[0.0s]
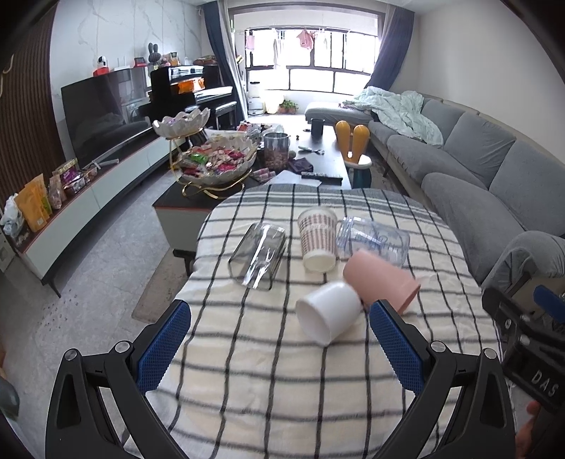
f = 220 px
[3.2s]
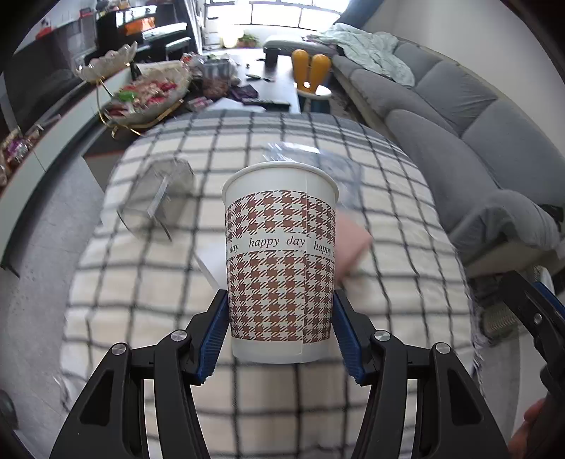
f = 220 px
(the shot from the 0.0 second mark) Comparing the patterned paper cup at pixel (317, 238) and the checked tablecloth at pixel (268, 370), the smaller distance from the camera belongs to the checked tablecloth.
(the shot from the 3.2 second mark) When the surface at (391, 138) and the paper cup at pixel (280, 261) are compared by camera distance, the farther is the surface at (391, 138).
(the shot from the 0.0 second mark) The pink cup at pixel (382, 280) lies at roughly 10.3 inches from the camera.
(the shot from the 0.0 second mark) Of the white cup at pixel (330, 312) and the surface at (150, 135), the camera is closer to the white cup at pixel (330, 312).
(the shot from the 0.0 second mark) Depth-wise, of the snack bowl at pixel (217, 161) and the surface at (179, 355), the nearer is the surface at (179, 355).
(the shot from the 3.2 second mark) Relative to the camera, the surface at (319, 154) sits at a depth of 9.8 inches.
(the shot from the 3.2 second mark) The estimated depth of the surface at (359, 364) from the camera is 2.6 inches.
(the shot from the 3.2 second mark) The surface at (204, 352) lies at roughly 2.8 inches from the camera.
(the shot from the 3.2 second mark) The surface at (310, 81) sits 39.9 inches from the camera.
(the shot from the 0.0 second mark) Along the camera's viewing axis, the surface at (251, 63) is 132.6 inches out.
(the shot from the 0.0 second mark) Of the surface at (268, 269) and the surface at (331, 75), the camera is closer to the surface at (268, 269).
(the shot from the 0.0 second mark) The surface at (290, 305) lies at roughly 12.1 inches from the camera.
